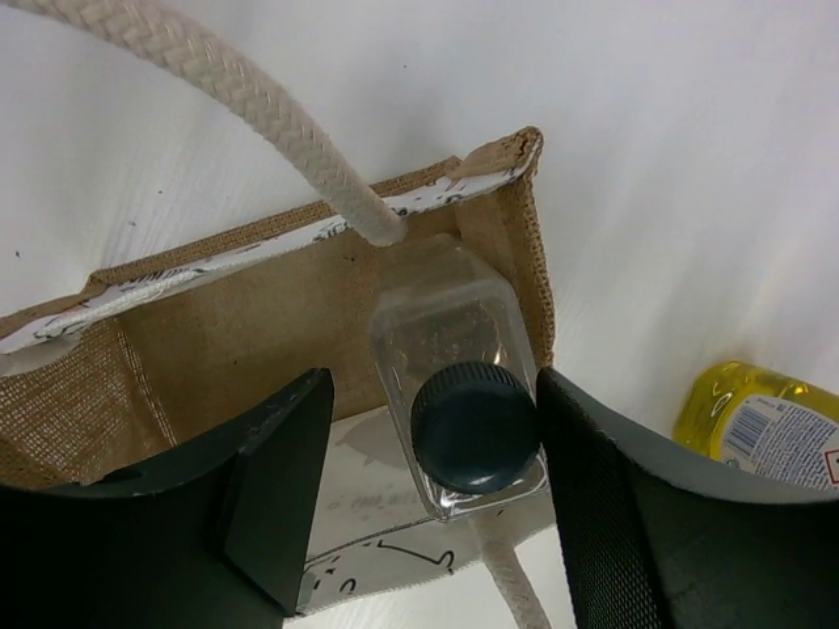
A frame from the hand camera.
> How much more must the gripper move forward for its fingers to be level with the canvas bag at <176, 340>?
97 millimetres.
> What is the distance that the fingertips are from the cream loop handle at <144, 26>?
106 millimetres.
> How far is the canvas bag laterally from where the fingertips are?
147 millimetres to the left.
